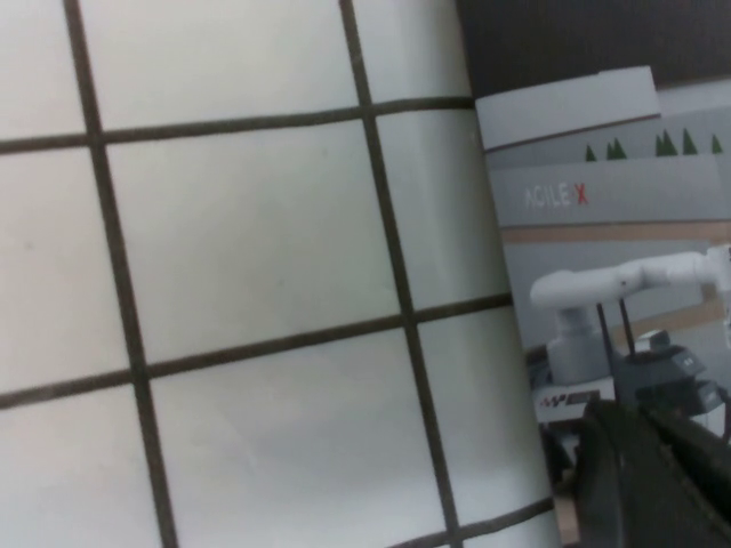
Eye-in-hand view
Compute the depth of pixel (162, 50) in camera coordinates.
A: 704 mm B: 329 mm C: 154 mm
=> C
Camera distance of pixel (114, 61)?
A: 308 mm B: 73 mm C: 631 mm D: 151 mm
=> D
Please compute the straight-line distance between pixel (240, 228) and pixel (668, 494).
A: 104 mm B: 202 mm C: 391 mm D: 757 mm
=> A
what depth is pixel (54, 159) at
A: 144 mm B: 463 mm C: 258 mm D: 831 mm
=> A
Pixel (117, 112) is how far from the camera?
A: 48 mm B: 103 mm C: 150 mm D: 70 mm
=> C
